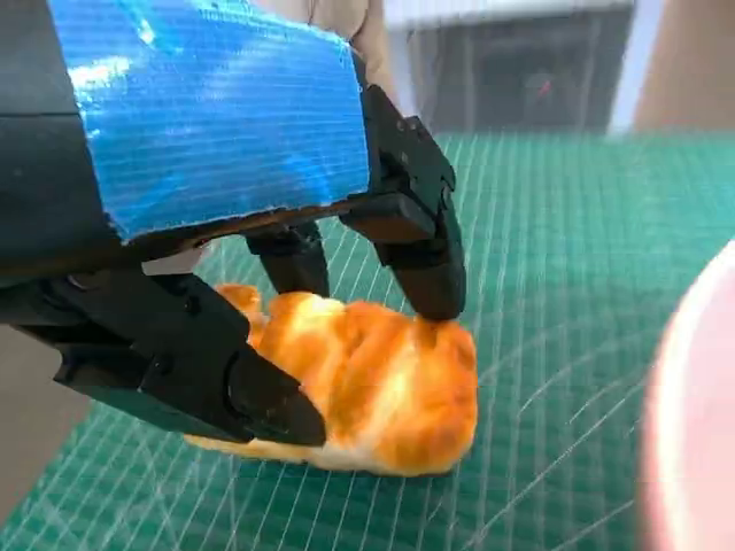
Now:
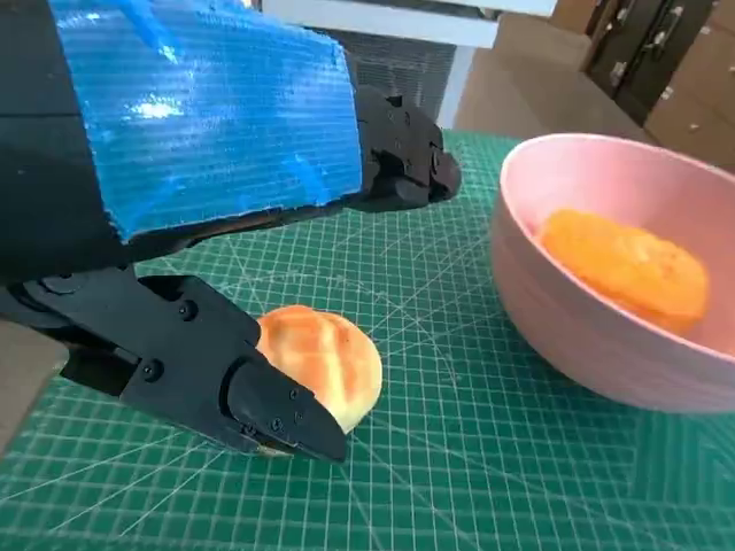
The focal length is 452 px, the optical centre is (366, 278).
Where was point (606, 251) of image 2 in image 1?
out of view
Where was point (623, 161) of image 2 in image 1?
out of view
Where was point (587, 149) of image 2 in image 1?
out of view
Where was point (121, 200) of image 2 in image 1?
on the gripper
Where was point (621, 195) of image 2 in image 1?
out of view
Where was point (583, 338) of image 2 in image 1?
out of view
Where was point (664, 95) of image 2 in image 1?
out of view
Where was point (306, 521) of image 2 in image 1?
out of view
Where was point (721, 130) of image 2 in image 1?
out of view
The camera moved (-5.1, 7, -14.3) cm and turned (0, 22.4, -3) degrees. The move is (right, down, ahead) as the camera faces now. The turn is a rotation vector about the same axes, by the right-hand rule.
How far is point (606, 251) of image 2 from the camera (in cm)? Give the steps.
Match in image 1: out of view, so can't triangulate
Depth by eye ~ 27.3 cm
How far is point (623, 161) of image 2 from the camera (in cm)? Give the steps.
Match in image 1: out of view, so can't triangulate
Depth by eye ~ 30.8 cm
